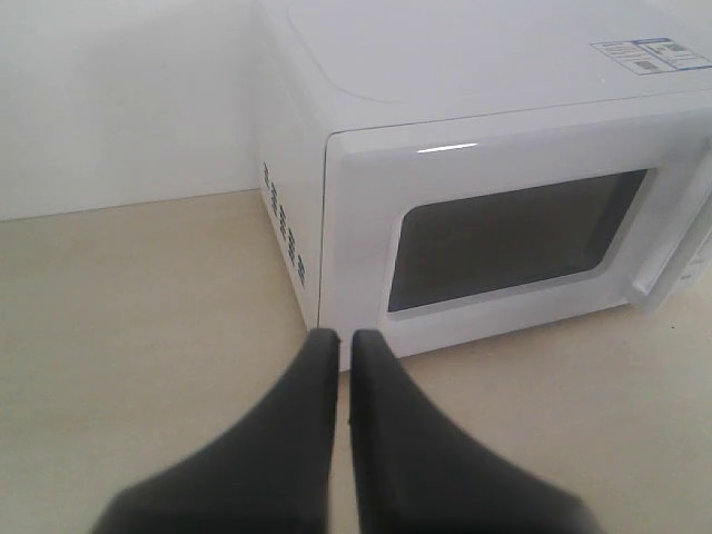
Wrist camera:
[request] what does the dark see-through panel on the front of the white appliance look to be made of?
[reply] glass or clear plastic
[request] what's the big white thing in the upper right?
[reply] a microwave
[request] Any idea how far the surface at (629, 225) is from the microwave seen at (467, 67)? Use inches. No need to be exact. Format: JSON
[reply] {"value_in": 8}
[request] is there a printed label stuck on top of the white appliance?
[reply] yes, near the right
[request] How far apart, point to point, are the surface at (660, 139) and the surface at (80, 263)? Use inches. No need to be exact. Format: JSON
[reply] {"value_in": 23}
[request] Is the surface at (629, 225) set back farther from the camera than the surface at (660, 139)? Format: JSON
[reply] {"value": true}
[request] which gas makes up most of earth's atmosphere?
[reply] nitrogen
